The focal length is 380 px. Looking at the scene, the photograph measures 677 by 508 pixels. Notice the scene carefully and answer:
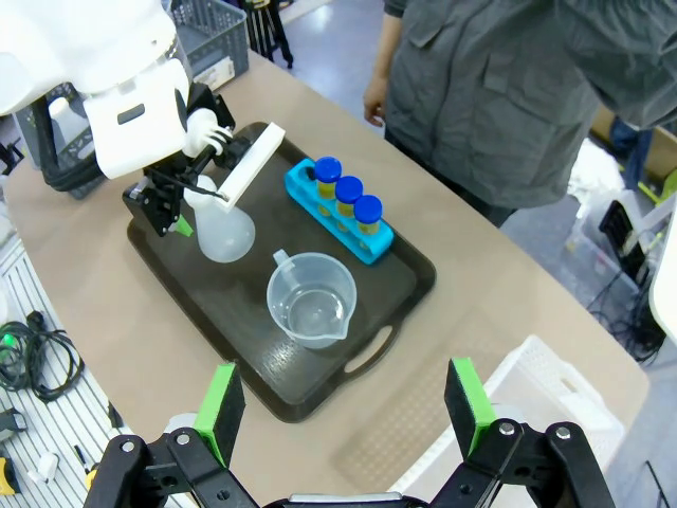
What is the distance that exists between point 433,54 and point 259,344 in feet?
1.58

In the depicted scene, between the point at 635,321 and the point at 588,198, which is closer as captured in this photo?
the point at 635,321

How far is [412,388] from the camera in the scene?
47.9 centimetres

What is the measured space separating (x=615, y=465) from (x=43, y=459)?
194.0cm

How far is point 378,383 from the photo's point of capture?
0.48 meters

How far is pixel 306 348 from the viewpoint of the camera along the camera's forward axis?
19.42 inches

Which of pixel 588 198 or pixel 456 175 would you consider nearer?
pixel 456 175

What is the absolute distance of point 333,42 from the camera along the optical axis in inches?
78.60

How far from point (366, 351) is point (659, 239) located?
176.2cm

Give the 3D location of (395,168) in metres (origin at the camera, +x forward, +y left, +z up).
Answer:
(0.598, -0.089, 0.148)

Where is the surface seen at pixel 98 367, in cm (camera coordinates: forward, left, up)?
(47.8, 35.8, -15.9)

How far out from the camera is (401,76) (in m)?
0.59

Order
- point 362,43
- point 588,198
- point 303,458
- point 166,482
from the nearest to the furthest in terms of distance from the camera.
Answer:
point 166,482
point 303,458
point 588,198
point 362,43

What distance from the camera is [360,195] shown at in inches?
17.59

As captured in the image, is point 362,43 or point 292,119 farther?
point 362,43

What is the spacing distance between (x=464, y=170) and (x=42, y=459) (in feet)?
3.10

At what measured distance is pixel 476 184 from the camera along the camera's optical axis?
627 millimetres

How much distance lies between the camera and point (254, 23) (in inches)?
51.33

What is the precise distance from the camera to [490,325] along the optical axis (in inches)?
20.05

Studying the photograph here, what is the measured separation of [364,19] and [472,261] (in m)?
2.19

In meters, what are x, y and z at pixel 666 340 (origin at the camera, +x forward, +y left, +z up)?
(1.363, -1.613, -0.389)

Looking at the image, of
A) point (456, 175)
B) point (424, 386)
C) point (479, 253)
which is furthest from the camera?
point (456, 175)

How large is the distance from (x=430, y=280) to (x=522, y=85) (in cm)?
29.9
